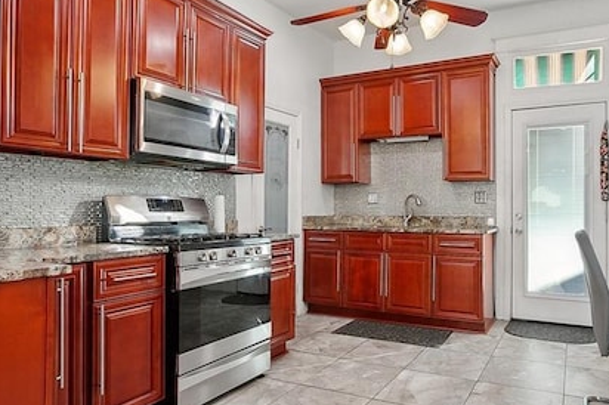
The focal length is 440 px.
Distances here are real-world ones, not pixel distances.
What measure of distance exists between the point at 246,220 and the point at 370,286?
1345mm

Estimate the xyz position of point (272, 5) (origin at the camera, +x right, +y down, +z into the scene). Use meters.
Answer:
(-0.27, -1.87, 4.39)

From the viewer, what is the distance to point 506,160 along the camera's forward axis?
413 cm

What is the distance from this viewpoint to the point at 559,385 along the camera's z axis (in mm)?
2520

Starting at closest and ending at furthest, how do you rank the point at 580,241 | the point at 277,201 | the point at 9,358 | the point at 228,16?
1. the point at 9,358
2. the point at 580,241
3. the point at 228,16
4. the point at 277,201

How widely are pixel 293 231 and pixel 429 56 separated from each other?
2.33m

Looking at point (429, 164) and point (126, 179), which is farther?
point (429, 164)

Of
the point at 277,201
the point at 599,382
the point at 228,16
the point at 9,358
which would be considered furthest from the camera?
the point at 277,201

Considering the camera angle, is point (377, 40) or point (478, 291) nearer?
point (377, 40)

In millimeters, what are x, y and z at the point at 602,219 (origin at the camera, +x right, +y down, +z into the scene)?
(2712, 153, 3661)

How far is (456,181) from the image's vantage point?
4281 mm

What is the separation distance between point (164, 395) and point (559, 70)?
4.18 m

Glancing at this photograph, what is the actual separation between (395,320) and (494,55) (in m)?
2.73

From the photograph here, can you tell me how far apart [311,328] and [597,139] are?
124 inches

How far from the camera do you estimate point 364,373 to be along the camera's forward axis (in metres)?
2.90

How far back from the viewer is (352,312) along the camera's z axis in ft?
14.5

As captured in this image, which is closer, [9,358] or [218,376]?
[9,358]

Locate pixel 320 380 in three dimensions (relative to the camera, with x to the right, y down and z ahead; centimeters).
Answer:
(11, 115, 281)

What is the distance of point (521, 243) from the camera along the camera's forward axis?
406 cm

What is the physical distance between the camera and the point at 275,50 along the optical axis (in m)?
4.36

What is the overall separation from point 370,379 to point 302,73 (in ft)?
10.4

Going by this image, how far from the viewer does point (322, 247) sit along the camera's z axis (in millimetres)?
4529

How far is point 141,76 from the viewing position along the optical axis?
8.83 feet
